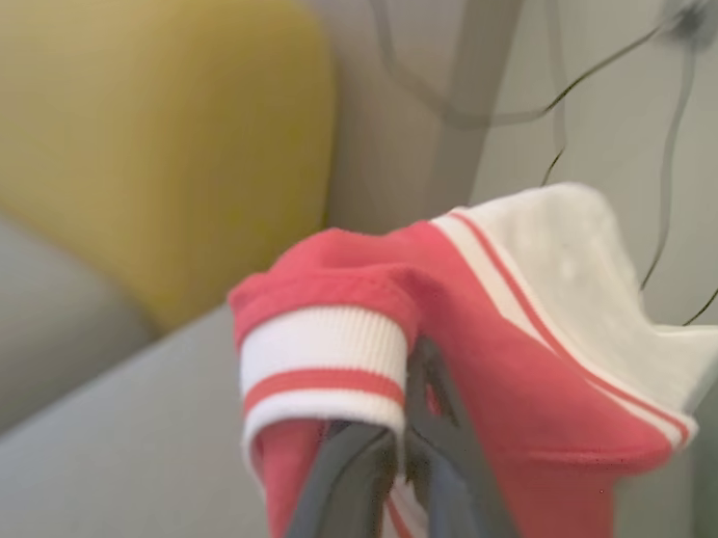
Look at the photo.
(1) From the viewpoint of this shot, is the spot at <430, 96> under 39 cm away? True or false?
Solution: False
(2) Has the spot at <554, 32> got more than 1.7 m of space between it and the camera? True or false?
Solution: False
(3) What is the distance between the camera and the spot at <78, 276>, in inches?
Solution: 26.4
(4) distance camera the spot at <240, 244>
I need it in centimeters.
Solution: 65.1
